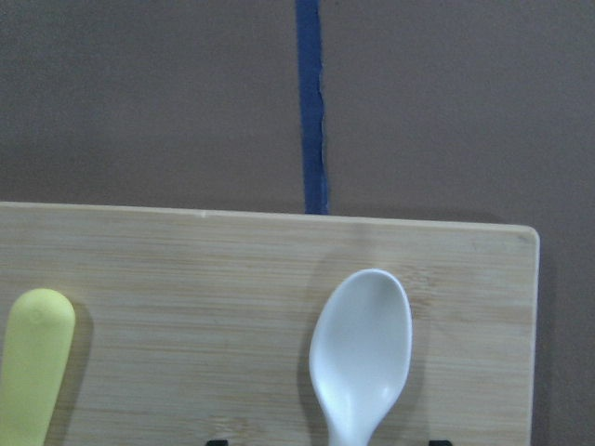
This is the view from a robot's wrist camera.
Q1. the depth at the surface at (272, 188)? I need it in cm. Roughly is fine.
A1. Around 17 cm

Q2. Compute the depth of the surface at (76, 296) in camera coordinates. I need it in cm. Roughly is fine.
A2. Around 15 cm

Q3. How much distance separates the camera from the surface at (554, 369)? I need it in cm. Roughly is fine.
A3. Around 17 cm

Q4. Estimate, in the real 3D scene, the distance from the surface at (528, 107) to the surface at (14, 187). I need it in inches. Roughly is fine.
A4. Around 8 in

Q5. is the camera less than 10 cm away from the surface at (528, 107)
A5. No

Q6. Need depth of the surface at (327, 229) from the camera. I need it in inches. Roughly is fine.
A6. Around 6 in

